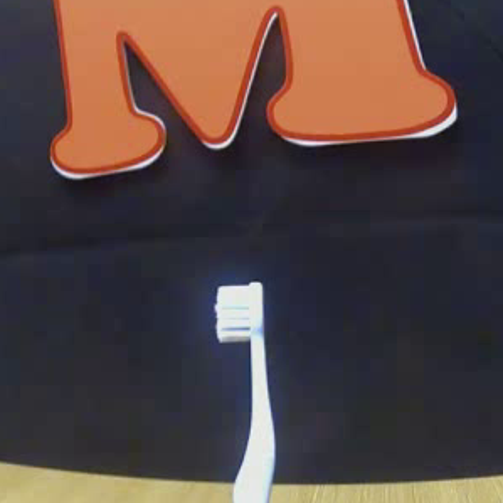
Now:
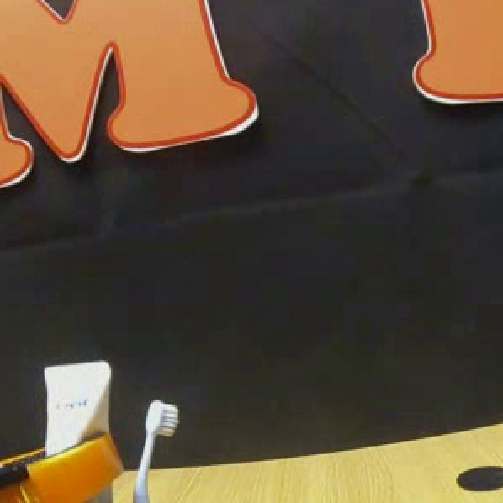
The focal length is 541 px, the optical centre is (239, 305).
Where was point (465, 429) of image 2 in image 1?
out of view
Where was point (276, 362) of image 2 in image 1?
[431, 391]
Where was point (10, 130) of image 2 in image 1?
[137, 102]
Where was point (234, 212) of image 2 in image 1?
[414, 226]
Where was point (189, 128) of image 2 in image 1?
[372, 123]
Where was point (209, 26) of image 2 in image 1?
[402, 1]
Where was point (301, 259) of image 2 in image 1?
[481, 285]
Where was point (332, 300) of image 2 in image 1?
out of view
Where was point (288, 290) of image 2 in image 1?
[460, 317]
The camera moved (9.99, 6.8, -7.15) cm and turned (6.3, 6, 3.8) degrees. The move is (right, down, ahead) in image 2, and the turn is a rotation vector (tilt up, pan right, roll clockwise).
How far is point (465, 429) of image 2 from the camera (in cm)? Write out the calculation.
Same point in image 1: out of view, so can't triangulate
Depth by eye ≈ 55.9 cm
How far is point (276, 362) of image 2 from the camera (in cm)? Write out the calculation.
Same point in image 1: (431, 391)
Lens distortion: too large to triangulate
Depth by eye ≈ 56.1 cm
